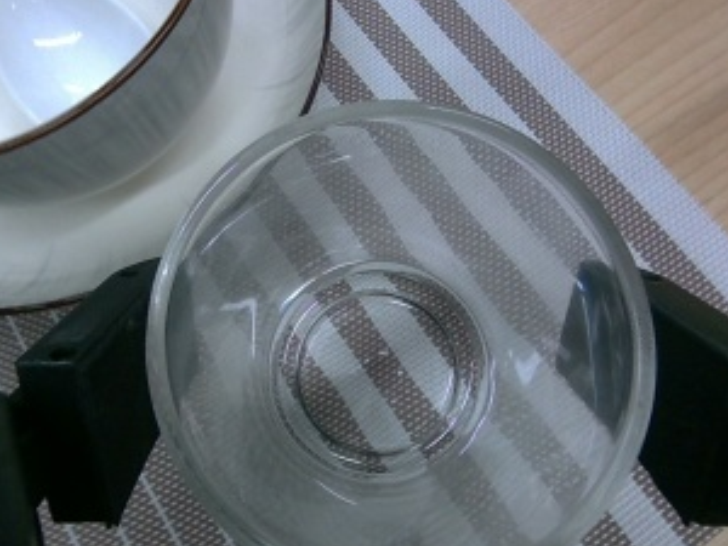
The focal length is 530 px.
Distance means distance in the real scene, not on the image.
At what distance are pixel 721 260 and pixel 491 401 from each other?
9.3 cm

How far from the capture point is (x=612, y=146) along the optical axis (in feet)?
0.58

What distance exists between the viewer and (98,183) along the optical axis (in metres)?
0.13

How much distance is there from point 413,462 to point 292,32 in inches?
5.55

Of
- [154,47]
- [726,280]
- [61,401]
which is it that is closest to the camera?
[61,401]

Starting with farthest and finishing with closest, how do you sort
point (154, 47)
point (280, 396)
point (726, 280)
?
point (726, 280)
point (280, 396)
point (154, 47)

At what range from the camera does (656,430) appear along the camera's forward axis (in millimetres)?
82

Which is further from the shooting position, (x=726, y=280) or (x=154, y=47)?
(x=726, y=280)

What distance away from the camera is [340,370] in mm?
160

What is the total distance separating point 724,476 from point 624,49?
0.522 feet

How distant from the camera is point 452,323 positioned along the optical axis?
0.15 m

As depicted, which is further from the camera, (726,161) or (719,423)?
(726,161)

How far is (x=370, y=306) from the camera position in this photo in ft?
0.53

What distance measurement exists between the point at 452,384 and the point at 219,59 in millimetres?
110

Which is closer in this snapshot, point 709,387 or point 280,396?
point 709,387

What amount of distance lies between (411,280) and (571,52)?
104mm

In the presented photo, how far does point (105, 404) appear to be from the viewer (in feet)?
0.23

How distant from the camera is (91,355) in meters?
0.07

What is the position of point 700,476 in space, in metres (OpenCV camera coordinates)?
(0.046, 0.028, 0.074)

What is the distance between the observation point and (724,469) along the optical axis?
0.07m

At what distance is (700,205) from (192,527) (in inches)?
7.22

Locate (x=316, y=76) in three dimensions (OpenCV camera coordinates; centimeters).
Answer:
(-1.6, -6.4, 16.9)

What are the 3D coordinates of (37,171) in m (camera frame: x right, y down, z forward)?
(-0.072, -0.023, 0.112)
